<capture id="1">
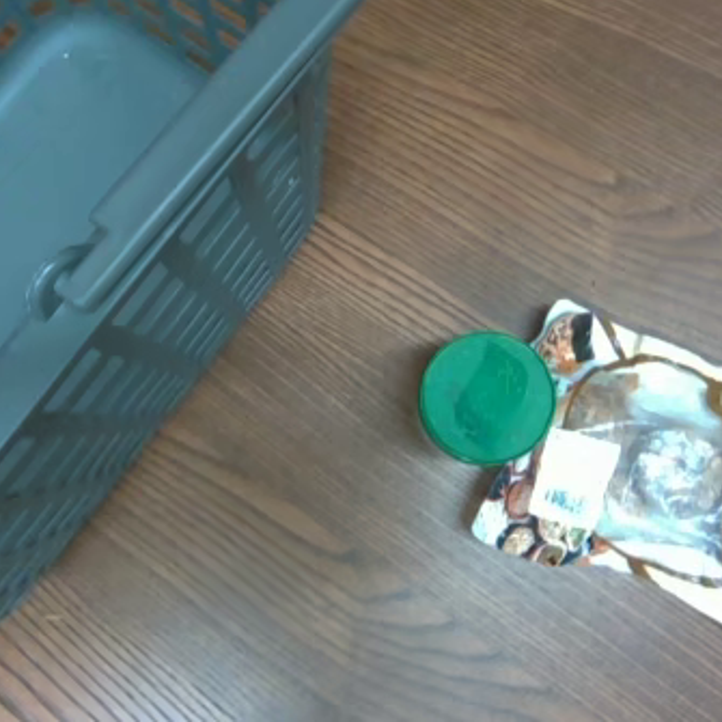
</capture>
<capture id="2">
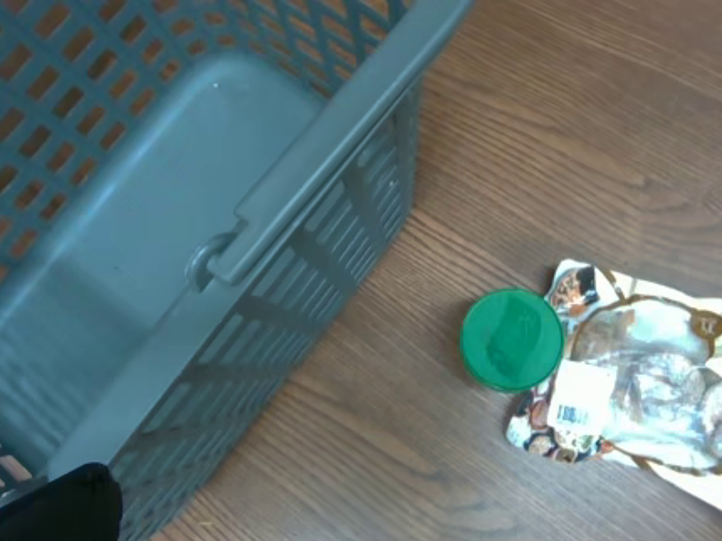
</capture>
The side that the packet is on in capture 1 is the right.
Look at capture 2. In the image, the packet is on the right.
